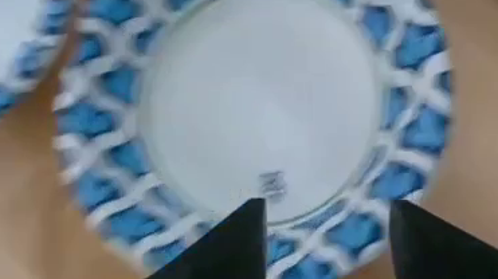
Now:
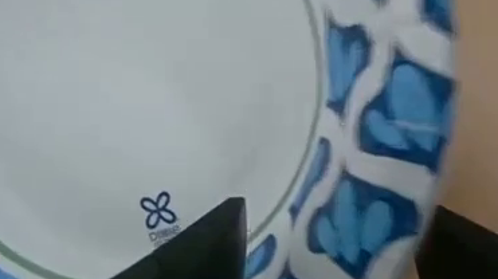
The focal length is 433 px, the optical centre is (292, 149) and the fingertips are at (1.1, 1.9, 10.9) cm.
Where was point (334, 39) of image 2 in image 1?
[388, 93]
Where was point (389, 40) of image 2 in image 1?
[420, 95]
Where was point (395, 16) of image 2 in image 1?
[423, 84]
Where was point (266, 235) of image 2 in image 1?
[337, 199]
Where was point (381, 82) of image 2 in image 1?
[413, 115]
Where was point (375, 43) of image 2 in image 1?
[412, 96]
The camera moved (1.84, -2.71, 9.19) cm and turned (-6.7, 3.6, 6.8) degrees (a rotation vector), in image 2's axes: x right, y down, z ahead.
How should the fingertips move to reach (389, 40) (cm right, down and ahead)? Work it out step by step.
Match in image 1: (420, 95)
Lens distortion: small
Without the rotation = (420, 95) rotated by (6.7, -3.6, -6.8) degrees = (383, 31)
Disparity in y = 31 - 40 = -9 px, too small to triangulate
Estimated depth ~ 9.0 cm
Right of the camera = (x - centre x) * depth / focal length = (389 - 292) * 9.0 / 433 = 2.0 cm
Down from the camera = (y - centre y) * depth / focal length = (40 - 149) * 9.0 / 433 = -2.3 cm
Offset = (right, down, depth) - fingertips = (2.0, -2.3, 9.0) - (1.1, 1.9, 10.9) = (0.9, -4.2, -1.9) cm
Between the fingers? no
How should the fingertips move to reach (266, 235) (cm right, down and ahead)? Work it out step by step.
Match in image 1: (337, 199)
Lens distortion: small
Without the rotation = (337, 199) rotated by (6.7, -3.6, -6.8) degrees = (312, 144)
Disparity in y = 144 - 235 = -91 px
Pixels from centre = 144 - 149 = -5 px
Depth = (focal length * move down - pixels from centre * move ahead) / disparity = (433 * (-2.71) - (-5) * 9.19) / (-91) = (-1173.43 - (-45.95)) / (-91) = -1127.48 / (-91) = 12.4 cm
Right of the camera = (x - centre x) * depth / focal length = (266 - 292) * 12.4 / 433 = -0.7 cm
Down from the camera = (y - centre y) * depth / focal length = (235 - 149) * 12.4 / 433 = 2.5 cm
Offset = (right, down, depth) - fingertips = (-0.7, 2.5, 12.4) - (1.1, 1.9, 10.9) = (-1.8, 0.6, 1.5) cm
Between the fingers? maybe
